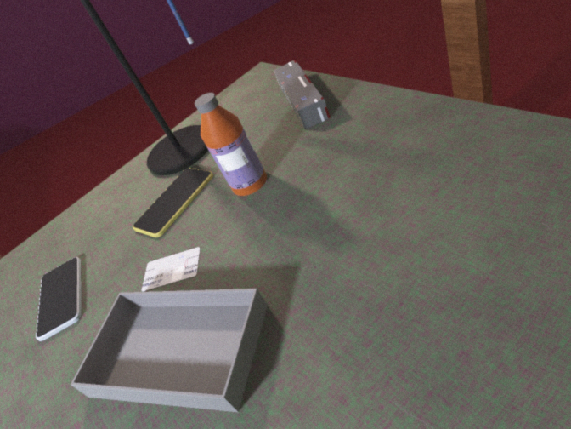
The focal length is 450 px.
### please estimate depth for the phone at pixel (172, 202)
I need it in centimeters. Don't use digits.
seventy-four centimetres

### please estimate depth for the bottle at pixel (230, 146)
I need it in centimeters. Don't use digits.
sixty-four centimetres

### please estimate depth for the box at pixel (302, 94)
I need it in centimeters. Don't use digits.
seventy-eight centimetres

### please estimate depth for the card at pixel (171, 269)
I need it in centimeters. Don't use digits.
sixty-four centimetres

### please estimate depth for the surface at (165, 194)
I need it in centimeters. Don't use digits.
seventy-seven centimetres

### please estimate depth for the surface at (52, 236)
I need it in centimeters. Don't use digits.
eighty-two centimetres

